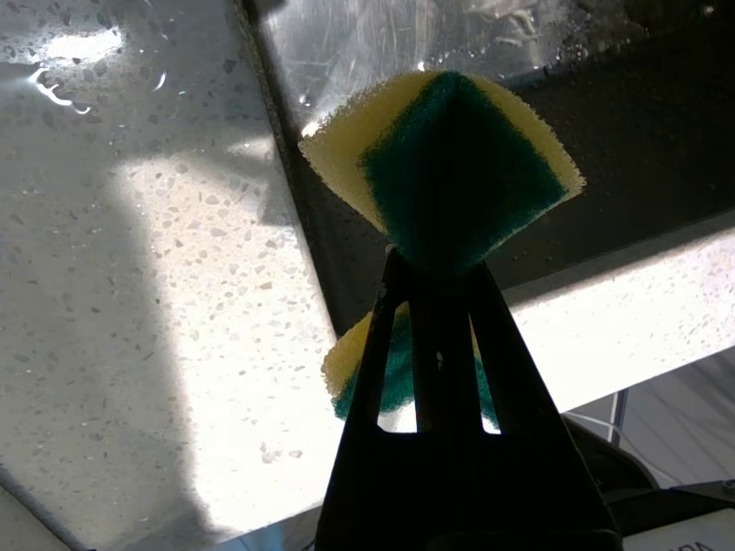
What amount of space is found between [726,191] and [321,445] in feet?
0.844

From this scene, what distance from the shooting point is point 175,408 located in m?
0.244

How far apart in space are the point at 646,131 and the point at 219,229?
0.289m

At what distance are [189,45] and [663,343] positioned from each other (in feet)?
0.955

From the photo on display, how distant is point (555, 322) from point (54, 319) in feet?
0.724

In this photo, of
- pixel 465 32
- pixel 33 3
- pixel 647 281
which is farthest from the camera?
pixel 465 32

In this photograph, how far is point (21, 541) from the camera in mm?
242

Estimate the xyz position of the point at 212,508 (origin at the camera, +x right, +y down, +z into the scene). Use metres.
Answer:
(-0.079, 0.120, 0.290)

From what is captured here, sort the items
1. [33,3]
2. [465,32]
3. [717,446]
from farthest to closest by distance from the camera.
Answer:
[717,446] > [465,32] > [33,3]

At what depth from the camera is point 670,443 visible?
96.4cm

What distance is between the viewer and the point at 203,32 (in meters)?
0.166

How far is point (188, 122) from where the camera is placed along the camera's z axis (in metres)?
0.179

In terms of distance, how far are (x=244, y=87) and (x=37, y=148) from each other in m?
0.064

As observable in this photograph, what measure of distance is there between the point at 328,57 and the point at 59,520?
0.305m

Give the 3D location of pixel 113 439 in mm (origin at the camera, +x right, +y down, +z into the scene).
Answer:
(-109, 71, 245)

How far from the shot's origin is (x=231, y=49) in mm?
170

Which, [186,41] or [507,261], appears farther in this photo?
[507,261]

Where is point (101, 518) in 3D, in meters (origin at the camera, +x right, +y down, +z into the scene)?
(-0.127, 0.116, 0.271)

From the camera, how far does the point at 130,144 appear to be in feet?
0.584

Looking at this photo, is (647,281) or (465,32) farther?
(465,32)

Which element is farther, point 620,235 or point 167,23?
point 620,235

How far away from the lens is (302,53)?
37.2 cm

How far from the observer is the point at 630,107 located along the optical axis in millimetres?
383
